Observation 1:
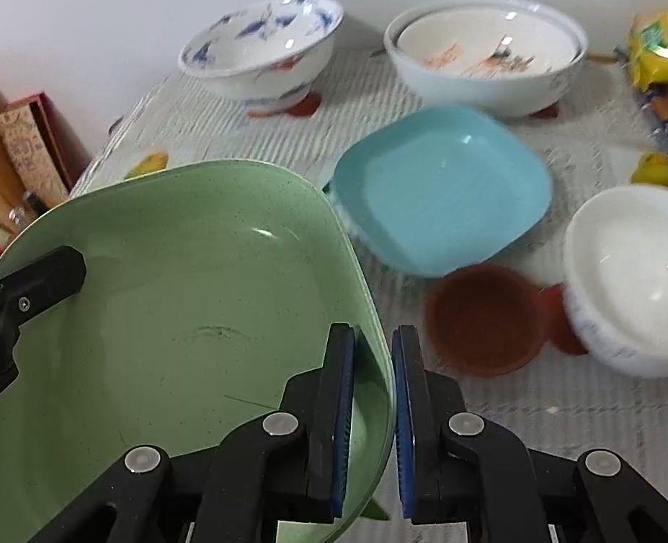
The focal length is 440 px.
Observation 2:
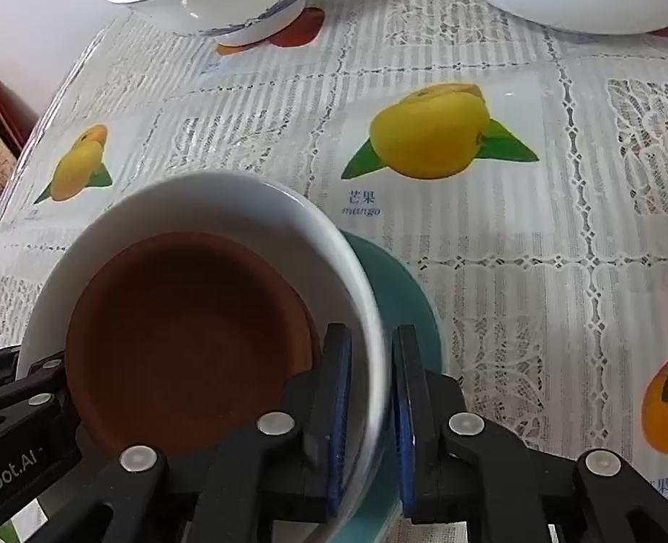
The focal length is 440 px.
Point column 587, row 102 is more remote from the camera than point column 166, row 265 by 5.4 centimetres.
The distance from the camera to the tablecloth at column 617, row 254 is 15.2 centimetres.
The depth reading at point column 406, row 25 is 24.1 centimetres.
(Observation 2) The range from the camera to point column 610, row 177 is 16.5 centimetres.
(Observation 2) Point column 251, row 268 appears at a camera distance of 12.3 centimetres.
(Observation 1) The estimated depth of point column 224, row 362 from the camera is 14.5 centimetres.
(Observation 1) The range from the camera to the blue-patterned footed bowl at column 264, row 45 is 48.3 centimetres.
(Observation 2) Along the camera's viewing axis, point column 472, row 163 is 18.6 centimetres out.
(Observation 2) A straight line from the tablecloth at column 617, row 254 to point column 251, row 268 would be 13.9 centimetres long.
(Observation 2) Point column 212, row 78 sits 26.9 centimetres from the camera.
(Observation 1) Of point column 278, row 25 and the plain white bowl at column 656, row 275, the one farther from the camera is point column 278, row 25.
